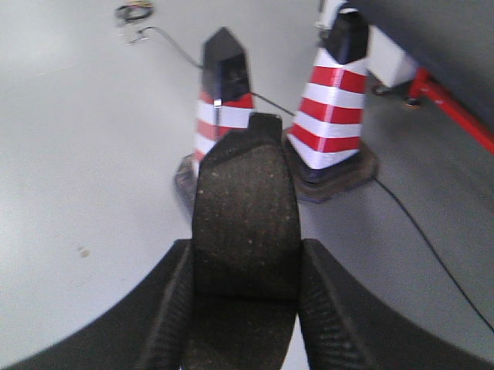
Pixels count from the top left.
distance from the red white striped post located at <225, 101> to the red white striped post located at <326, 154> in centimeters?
48.3 centimetres.
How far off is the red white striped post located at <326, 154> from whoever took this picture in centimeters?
133.3 centimetres.
